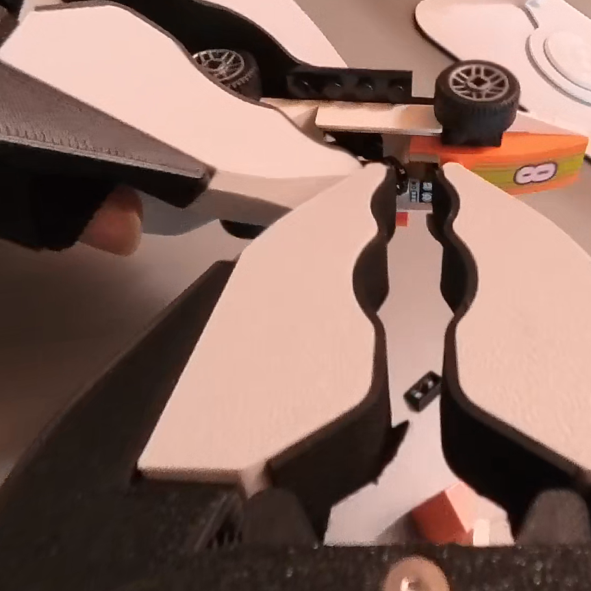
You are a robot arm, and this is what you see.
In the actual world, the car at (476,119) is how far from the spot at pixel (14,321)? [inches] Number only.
6.6

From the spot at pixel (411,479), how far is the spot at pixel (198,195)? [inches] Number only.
5.5

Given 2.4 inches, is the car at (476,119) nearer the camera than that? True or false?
false

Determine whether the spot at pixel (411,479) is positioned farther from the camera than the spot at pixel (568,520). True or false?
true

